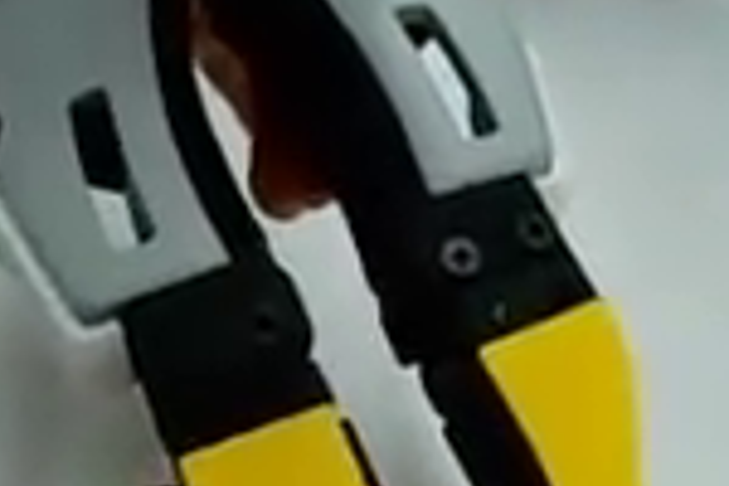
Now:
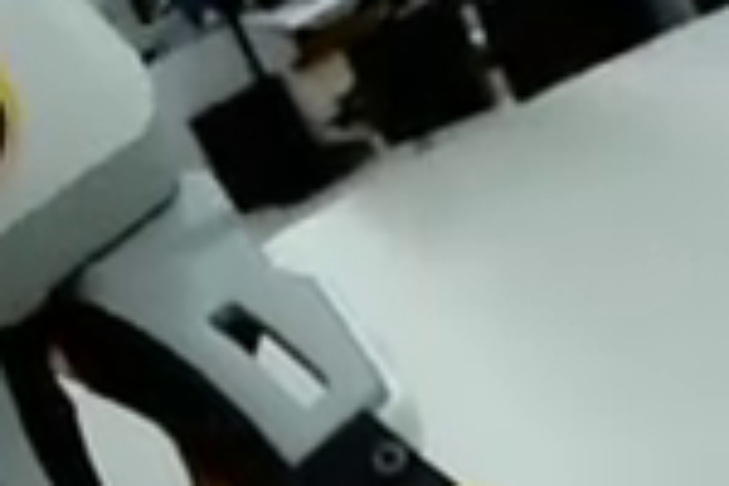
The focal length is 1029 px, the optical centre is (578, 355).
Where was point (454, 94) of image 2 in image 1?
out of view
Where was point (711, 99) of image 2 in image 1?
out of view
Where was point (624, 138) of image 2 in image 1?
out of view
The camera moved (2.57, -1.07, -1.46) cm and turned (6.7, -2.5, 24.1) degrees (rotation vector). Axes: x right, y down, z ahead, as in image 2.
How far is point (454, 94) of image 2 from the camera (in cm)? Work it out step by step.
Same point in image 1: out of view, so can't triangulate
Depth ≈ 265.7 cm
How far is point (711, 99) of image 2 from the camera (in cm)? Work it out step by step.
Same point in image 1: out of view, so can't triangulate
Depth ≈ 44.8 cm
